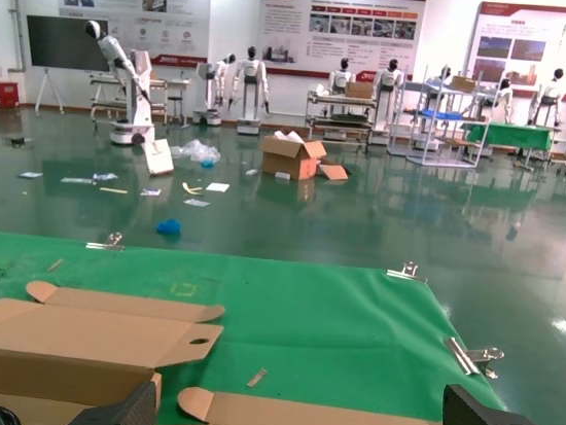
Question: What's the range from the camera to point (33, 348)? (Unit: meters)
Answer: roughly 0.42 metres

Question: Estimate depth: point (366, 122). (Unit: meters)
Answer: roughly 6.05 metres

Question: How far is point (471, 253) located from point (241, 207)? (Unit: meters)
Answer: roughly 1.82 metres

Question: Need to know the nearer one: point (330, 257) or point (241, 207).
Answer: point (330, 257)

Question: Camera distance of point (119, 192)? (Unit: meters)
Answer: roughly 3.48 metres

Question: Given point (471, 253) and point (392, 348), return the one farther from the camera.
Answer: point (471, 253)

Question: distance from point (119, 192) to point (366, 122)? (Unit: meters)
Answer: roughly 3.88 metres

